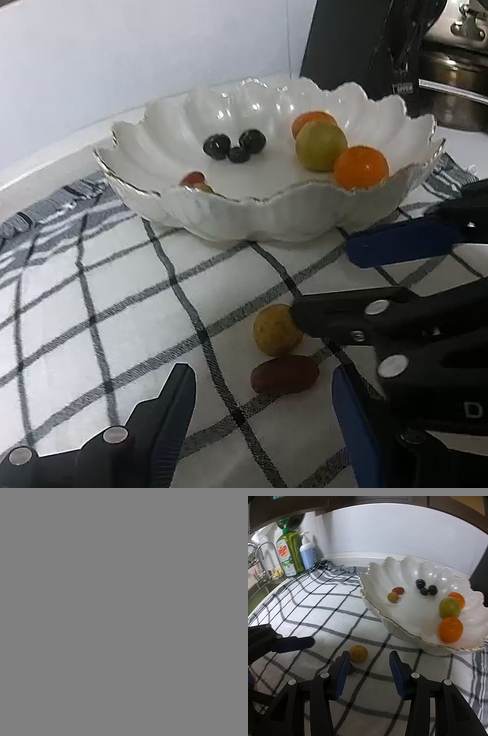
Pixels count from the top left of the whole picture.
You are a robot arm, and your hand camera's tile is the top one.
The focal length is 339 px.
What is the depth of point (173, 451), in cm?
8.5
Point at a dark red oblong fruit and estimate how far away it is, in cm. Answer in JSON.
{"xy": [284, 375], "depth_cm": 15.3}
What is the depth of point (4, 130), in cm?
26.7
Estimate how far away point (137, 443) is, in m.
0.075
